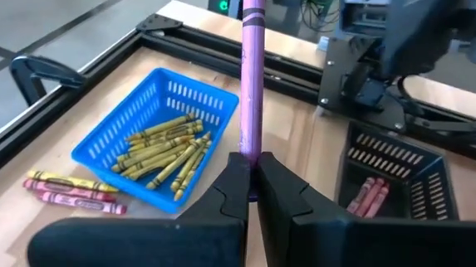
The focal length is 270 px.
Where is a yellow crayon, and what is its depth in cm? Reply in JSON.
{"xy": [36, 175], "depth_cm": 27.2}
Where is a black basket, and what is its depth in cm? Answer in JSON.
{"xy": [381, 156], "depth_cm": 33.0}
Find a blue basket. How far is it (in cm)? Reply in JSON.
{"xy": [169, 95], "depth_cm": 35.3}
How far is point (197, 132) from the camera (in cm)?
33.9
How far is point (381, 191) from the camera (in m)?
0.31
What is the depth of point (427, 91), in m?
0.48
